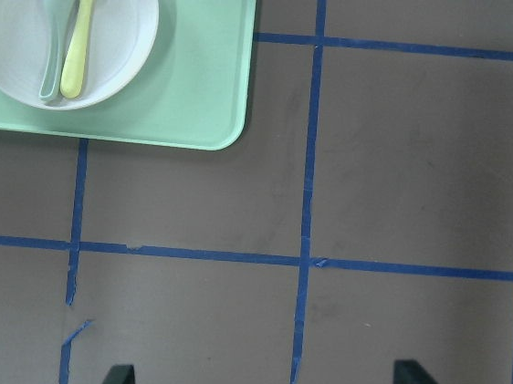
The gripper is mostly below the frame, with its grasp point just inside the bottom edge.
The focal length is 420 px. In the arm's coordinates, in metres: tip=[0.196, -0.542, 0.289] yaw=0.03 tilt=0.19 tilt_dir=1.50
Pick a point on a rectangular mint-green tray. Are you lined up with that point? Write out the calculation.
Rectangular mint-green tray: at (184, 100)
Going straight down, the gripper lands at: (239, 297)
Error right in the picture ≈ -0.054 m
Error up in the picture ≈ 0.210 m
Picture right, in the arm's axes = (cos(yaw), sin(yaw)) = (cos(0.03), sin(0.03)) = (1.000, 0.030)
Picture up, in the arm's axes = (-sin(yaw), cos(yaw)) = (-0.030, 1.000)
Move = error right × picture right + error up × picture up = -0.054 × (1.000, 0.030) + 0.210 × (-0.030, 1.000) = (-0.060, 0.208) m
Target = tip + move = (0.196, -0.542) + (-0.060, 0.208) = (0.136, -0.334) m
Distance to move = √((-0.060)² + 0.208²) = 0.216 m
Lined up (within 0.02 m)? 0.216 ≥ 0.02, so no
